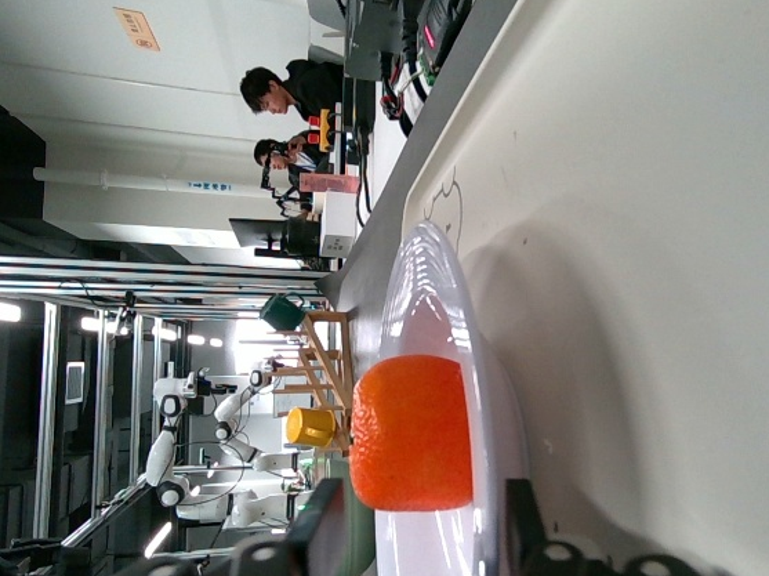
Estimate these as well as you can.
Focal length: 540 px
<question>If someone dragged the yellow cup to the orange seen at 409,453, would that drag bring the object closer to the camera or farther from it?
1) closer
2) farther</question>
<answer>1</answer>
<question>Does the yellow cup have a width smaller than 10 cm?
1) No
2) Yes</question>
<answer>2</answer>
